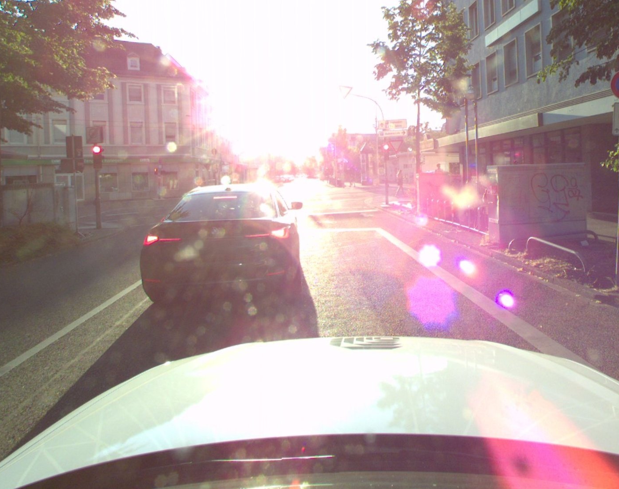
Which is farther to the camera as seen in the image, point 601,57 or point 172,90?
point 172,90

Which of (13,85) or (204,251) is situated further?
(13,85)

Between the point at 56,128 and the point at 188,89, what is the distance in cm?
1134

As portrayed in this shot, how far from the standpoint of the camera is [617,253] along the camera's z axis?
6212mm

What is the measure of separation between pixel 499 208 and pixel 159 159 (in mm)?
35707

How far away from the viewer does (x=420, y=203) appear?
590 inches

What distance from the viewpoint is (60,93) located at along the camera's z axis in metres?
11.1

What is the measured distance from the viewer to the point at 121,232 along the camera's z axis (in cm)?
1558

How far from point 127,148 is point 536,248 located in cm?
3919

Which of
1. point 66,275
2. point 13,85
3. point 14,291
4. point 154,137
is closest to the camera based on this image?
point 14,291

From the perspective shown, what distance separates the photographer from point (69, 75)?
10.6 m

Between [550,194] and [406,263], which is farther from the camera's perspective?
[550,194]

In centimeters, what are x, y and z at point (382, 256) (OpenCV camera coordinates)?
(142, 21, 807)

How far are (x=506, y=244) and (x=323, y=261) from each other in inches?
152

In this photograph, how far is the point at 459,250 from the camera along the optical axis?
848 cm

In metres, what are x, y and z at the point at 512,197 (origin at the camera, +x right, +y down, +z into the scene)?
(4.22, -0.95, 8.41)

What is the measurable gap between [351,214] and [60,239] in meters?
9.72

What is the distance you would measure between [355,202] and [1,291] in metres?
19.0

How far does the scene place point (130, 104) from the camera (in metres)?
39.4

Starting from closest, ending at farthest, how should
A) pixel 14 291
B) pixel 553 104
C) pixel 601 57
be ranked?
pixel 601 57, pixel 14 291, pixel 553 104

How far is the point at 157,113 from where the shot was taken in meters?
40.5

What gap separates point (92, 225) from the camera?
17915 mm

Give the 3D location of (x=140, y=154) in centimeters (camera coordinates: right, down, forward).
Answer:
(-1519, -829, 4048)
